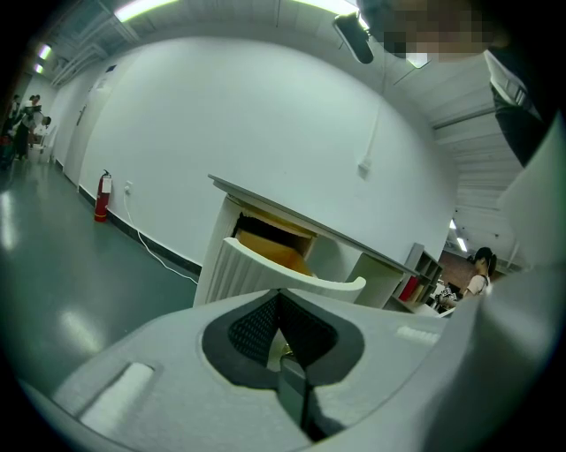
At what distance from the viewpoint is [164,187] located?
0.785 meters

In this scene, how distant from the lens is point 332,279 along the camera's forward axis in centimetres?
106.4

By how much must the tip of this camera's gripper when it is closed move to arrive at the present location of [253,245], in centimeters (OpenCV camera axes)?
(-10.6, 1.9, 33.3)

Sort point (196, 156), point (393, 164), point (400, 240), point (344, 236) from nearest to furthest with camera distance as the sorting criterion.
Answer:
point (344, 236) < point (196, 156) < point (393, 164) < point (400, 240)

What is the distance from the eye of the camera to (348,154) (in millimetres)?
882

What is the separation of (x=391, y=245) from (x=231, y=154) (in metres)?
1.570

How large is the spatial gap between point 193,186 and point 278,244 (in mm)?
780

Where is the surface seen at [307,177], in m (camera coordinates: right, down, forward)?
(0.173, -0.324, 0.883)

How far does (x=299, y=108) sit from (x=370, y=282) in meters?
1.233

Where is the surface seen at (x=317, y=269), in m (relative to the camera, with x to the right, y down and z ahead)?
(0.283, 0.368, 1.035)

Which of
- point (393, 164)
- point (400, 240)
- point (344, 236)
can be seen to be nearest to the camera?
point (344, 236)

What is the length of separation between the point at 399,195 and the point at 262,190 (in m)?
1.219

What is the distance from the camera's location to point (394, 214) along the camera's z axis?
3.313 ft

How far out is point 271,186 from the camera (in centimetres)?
87.1

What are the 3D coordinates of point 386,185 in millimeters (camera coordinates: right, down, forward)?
(891, -335, 954)

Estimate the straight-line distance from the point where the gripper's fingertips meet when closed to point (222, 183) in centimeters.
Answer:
26.3

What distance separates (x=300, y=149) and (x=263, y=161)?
0.872ft

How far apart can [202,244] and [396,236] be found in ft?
5.556

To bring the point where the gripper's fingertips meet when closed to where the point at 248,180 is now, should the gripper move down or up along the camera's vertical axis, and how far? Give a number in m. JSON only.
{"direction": "up", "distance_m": 0.348}

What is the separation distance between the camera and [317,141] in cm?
84.7

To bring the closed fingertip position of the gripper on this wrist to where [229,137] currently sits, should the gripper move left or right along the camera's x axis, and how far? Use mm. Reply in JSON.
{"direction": "left", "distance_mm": 369}

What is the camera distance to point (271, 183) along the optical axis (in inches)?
34.12

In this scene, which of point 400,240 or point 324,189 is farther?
point 400,240

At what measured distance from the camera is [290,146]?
83.8cm

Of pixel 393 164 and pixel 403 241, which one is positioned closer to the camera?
pixel 393 164

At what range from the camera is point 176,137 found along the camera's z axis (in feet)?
2.396
